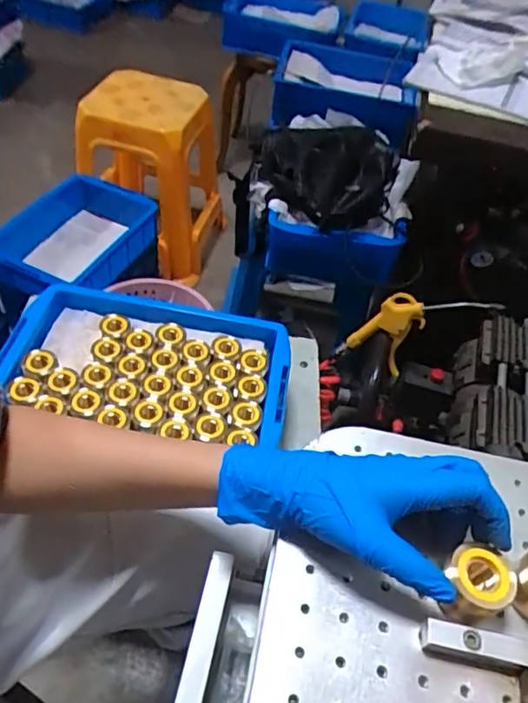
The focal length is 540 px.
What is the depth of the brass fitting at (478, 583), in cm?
33.3
